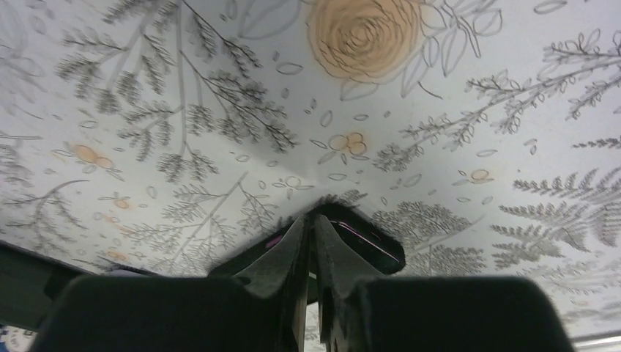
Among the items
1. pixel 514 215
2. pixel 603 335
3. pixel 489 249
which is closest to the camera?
pixel 514 215

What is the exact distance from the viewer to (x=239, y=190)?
180mm

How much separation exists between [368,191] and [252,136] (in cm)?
6.8

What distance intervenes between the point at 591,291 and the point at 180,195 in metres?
0.292

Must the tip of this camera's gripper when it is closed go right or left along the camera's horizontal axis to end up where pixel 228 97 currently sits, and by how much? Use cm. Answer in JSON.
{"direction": "left", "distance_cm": 3.6}

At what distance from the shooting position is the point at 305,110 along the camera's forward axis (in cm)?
13.8

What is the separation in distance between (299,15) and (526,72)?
0.087 m

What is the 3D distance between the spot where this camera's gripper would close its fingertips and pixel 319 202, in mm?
33

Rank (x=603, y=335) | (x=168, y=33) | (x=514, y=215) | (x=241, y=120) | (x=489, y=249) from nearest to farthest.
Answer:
(x=168, y=33) → (x=241, y=120) → (x=514, y=215) → (x=489, y=249) → (x=603, y=335)

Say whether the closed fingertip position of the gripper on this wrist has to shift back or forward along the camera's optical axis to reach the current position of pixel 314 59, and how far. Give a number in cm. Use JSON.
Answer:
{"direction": "back", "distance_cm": 2.9}

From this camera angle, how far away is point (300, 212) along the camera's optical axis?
0.190 metres

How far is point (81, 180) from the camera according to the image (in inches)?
7.38

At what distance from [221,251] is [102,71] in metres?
0.142

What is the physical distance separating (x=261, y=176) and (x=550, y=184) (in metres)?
0.146

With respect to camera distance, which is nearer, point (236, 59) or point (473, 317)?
point (473, 317)

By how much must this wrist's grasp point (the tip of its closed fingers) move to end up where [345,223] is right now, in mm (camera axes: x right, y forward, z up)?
(19, 31, -7)

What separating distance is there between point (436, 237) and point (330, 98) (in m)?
0.118

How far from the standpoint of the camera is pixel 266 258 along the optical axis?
3.58 inches

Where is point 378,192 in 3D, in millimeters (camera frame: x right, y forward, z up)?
(35, 171, -7)

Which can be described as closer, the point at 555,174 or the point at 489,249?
the point at 555,174

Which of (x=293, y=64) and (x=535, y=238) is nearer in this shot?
(x=293, y=64)

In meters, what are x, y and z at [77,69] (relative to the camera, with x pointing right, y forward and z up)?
(-0.100, 0.133, 0.047)

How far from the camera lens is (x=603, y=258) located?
19.7cm

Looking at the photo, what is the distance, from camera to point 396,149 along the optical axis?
0.149 meters

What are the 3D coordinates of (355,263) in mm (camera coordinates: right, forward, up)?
(11, 86, -23)

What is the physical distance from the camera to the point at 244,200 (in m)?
0.187

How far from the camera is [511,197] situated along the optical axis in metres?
0.165
